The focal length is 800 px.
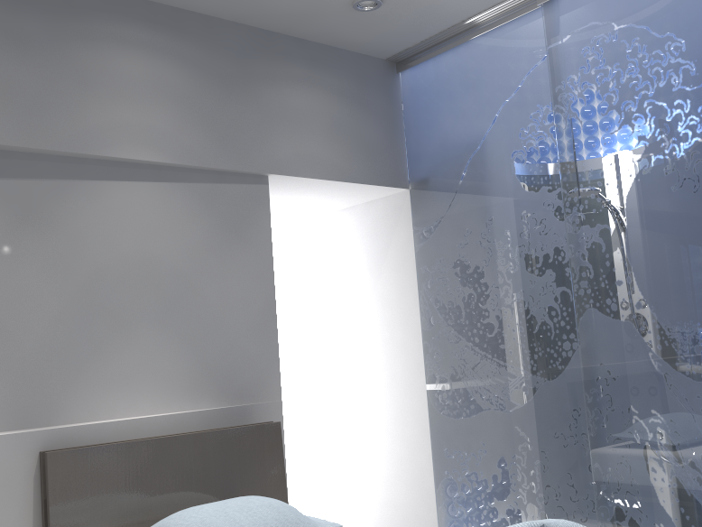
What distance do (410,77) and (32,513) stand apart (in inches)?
116

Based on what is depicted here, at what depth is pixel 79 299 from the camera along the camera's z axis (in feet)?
10.7

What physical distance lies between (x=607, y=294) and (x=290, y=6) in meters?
1.97

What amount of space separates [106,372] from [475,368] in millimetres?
1852

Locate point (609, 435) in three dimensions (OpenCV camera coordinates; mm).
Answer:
(1120, 745, 3500)

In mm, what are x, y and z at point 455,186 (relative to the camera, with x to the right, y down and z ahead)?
(553, -410, 4254)

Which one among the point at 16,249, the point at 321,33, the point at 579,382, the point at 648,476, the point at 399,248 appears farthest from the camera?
the point at 399,248

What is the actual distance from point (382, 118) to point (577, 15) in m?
1.24

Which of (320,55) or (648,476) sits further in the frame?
(320,55)

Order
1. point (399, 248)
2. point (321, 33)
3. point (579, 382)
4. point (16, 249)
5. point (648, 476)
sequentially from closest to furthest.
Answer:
1. point (16, 249)
2. point (648, 476)
3. point (579, 382)
4. point (321, 33)
5. point (399, 248)

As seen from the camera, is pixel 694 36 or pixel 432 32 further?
pixel 432 32

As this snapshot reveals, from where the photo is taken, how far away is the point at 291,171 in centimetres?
401

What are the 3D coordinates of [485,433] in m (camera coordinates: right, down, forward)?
(0.68, 0.86, 4.07)

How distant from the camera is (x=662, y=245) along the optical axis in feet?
10.9

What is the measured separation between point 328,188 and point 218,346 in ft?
3.83

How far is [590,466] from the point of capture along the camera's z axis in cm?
360

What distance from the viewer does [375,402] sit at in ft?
15.6

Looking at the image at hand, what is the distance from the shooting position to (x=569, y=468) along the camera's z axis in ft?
12.1

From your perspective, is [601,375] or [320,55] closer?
[601,375]

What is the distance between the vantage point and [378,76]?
4.52 metres

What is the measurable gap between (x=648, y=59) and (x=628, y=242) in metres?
0.77

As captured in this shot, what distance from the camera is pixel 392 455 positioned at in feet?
15.2

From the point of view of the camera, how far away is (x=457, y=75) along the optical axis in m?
4.25
